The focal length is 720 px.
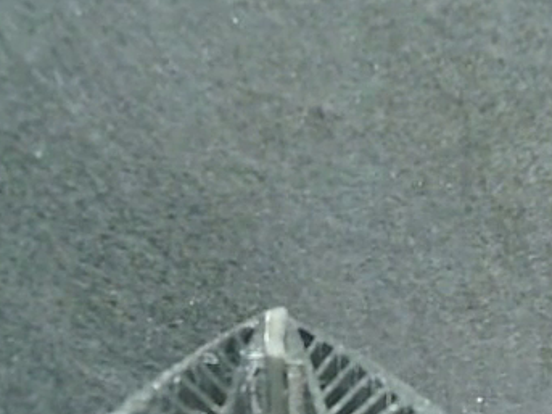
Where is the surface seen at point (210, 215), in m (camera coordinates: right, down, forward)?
(-0.014, 0.002, 0.161)

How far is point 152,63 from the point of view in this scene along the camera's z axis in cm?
16.4

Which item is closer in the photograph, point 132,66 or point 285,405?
point 285,405

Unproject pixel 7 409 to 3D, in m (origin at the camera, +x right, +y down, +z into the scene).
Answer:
(-0.058, 0.044, 0.163)

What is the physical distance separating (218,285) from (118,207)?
27 mm

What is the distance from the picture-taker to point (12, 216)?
165 millimetres

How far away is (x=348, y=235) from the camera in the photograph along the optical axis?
15.9cm

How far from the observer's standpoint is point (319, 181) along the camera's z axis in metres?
0.160

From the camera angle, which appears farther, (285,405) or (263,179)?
(263,179)

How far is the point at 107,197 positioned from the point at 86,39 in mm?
34

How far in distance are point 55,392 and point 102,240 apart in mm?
34

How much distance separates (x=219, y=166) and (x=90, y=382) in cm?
5.4

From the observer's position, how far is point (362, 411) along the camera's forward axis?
102mm

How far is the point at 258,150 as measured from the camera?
16.1 centimetres

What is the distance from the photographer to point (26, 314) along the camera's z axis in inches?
6.44

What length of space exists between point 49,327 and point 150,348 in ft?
0.073

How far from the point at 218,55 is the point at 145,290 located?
0.175 feet

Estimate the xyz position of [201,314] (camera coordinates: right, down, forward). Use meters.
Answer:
(-0.016, 0.024, 0.160)

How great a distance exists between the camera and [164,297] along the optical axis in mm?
161

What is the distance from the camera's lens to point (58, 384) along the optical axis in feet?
0.532
